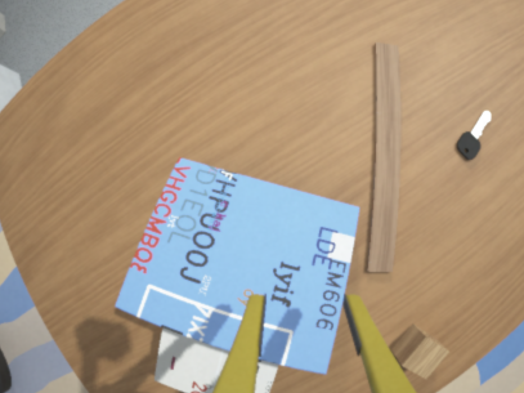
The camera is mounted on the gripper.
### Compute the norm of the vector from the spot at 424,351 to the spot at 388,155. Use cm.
about 14 centimetres

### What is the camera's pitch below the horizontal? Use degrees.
about 85 degrees

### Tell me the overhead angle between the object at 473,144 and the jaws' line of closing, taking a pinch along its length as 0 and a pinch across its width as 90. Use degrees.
about 51 degrees

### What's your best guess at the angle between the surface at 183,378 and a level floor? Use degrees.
about 0 degrees

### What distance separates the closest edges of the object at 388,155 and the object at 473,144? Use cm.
about 5 centimetres

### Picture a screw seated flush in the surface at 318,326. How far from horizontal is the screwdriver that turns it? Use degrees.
about 64 degrees

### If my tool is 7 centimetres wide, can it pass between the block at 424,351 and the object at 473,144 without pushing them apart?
yes

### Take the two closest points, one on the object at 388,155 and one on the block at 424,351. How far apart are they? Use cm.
about 5 centimetres

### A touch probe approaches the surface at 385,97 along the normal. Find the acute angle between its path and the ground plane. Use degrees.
about 90 degrees

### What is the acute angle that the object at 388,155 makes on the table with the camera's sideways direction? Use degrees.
about 86 degrees

